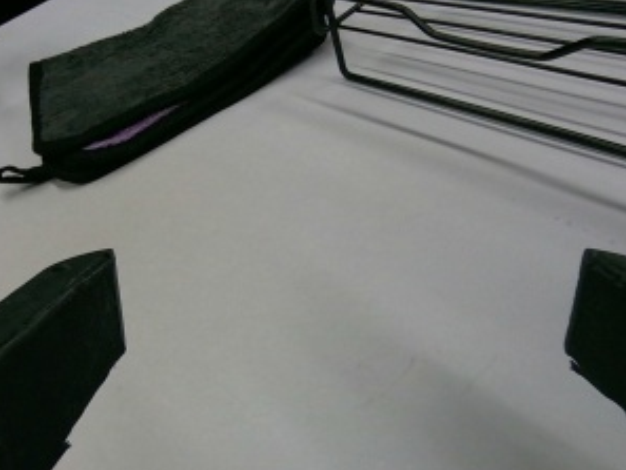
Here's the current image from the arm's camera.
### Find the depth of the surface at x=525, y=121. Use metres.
Roughly 0.211 m.

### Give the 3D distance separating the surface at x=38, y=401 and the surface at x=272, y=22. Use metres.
Somewhere around 0.271 m.

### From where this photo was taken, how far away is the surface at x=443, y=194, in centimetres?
It's 19.5 cm away.

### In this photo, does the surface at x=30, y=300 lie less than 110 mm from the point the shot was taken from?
Yes.

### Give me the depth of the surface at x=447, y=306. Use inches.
The surface at x=447, y=306 sits about 6.3 in away.

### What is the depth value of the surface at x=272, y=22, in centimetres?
Close to 28.4 cm.

